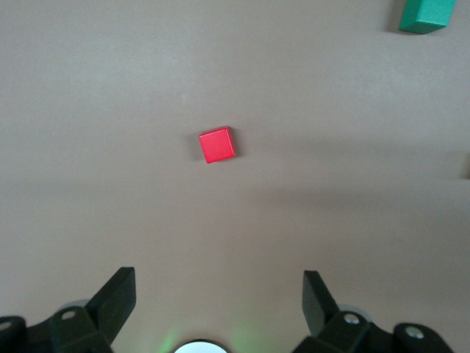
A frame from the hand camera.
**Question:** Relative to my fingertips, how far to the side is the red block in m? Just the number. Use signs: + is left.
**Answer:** +0.022

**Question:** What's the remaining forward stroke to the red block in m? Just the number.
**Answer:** 0.318

